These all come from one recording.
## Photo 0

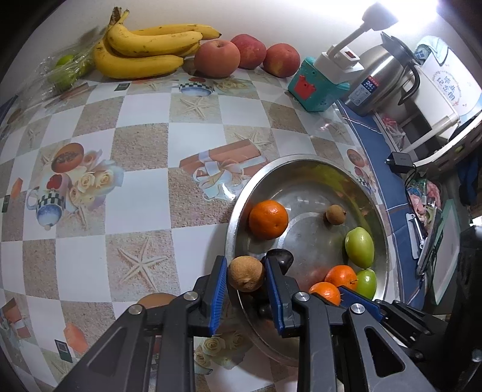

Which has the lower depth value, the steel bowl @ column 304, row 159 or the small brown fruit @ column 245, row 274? the small brown fruit
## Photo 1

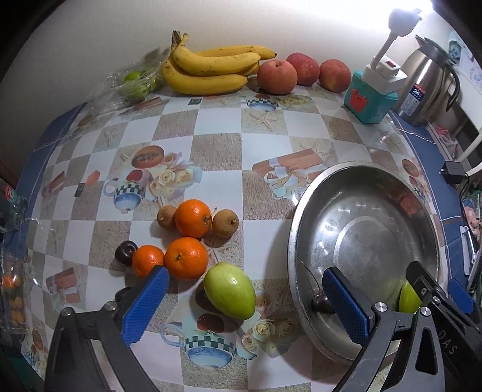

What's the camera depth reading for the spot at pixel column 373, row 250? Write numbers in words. eighteen centimetres
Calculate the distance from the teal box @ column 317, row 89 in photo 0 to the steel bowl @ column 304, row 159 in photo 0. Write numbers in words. sixteen centimetres
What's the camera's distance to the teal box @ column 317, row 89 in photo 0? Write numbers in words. twenty-four centimetres
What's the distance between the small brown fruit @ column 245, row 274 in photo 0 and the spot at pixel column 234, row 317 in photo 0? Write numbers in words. seven centimetres
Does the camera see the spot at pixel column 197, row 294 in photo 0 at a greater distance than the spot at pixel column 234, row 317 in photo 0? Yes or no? no
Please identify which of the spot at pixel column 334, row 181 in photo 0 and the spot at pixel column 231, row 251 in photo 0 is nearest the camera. the spot at pixel column 231, row 251 in photo 0
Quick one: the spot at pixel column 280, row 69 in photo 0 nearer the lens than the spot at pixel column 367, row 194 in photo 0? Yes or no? no
